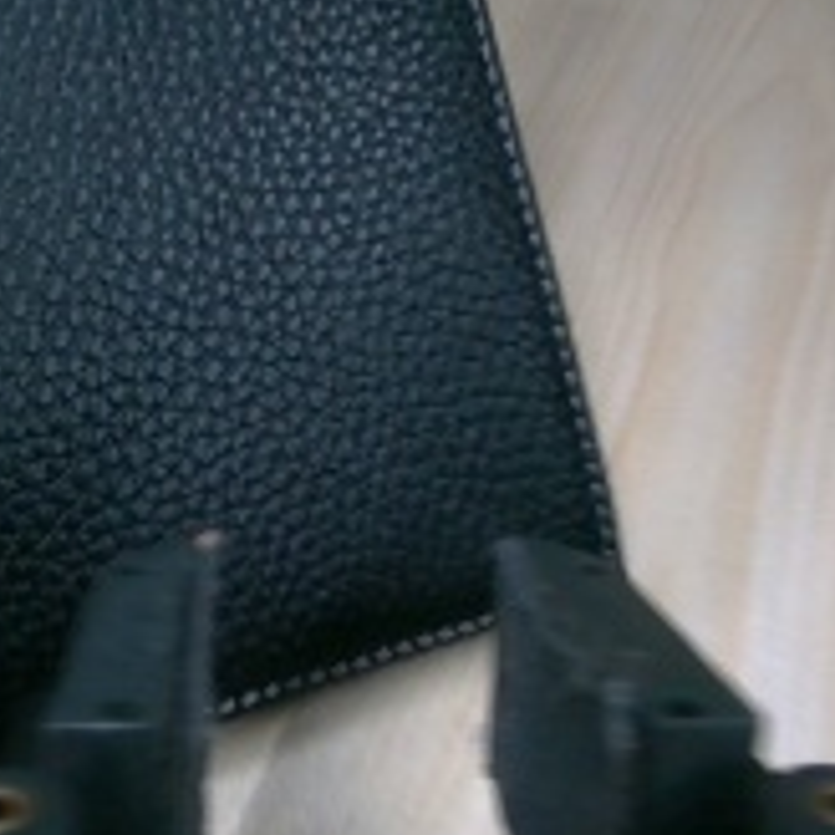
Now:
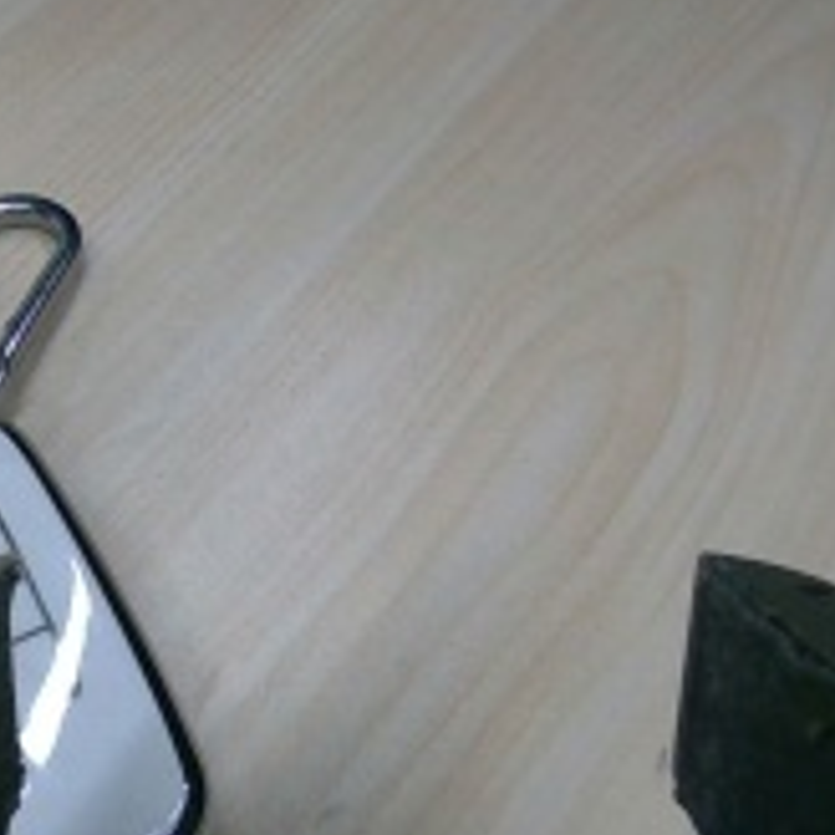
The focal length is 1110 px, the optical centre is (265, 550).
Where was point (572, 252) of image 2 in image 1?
out of view
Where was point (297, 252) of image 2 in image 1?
out of view
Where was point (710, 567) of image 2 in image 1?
on the gripper
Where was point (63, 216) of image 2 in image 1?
out of view
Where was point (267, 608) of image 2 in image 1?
out of view
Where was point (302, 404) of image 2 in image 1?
out of view
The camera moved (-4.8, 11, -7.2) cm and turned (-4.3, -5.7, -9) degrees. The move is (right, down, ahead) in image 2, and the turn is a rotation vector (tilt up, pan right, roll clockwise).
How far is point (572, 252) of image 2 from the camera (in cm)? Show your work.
In image 1: out of view, so can't triangulate
Depth ≈ 18.7 cm
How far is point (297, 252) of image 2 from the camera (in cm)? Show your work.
In image 1: out of view, so can't triangulate
Depth ≈ 18.5 cm
